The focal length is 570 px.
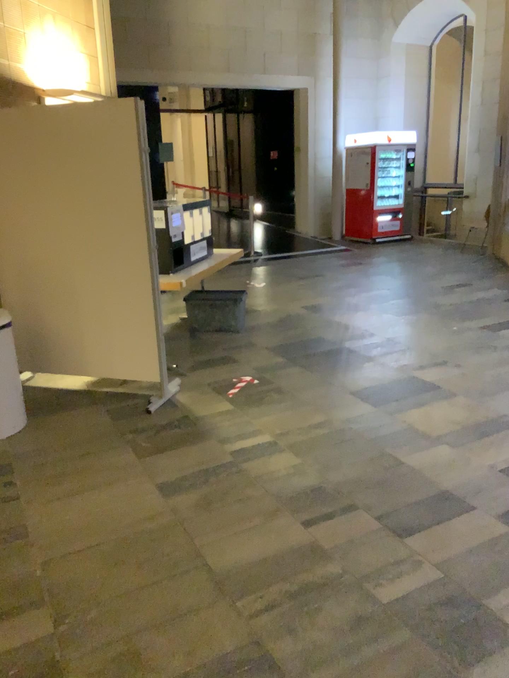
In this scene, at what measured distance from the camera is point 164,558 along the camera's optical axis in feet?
7.54

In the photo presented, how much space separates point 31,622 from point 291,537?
1036 mm

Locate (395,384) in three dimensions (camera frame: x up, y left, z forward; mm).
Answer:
(-370, -997, 3992)

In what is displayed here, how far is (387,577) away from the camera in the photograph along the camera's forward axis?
2.14 meters

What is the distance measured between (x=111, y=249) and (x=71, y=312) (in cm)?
58

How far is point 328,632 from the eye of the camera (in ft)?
6.21

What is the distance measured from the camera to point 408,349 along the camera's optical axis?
470 centimetres

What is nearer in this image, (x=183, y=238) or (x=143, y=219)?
(x=143, y=219)

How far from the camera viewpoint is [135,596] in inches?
82.8

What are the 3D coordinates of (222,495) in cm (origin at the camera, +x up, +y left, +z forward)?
(-79, 15, 274)

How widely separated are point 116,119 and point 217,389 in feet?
6.20

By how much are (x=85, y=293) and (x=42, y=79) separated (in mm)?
2089

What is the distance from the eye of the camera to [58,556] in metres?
2.33

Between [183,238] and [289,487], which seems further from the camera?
[183,238]

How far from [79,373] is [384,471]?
2.28m

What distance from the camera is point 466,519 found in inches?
96.9

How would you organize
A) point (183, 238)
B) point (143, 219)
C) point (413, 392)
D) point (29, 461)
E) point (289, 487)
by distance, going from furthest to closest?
point (183, 238), point (413, 392), point (143, 219), point (29, 461), point (289, 487)

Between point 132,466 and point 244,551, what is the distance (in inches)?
37.2

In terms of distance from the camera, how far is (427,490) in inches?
106

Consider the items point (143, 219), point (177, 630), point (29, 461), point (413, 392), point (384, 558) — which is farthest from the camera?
point (413, 392)

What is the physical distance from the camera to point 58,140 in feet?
11.8

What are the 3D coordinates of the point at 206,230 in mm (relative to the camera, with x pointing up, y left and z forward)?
(876, 403, 4906)

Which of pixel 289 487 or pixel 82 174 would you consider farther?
pixel 82 174
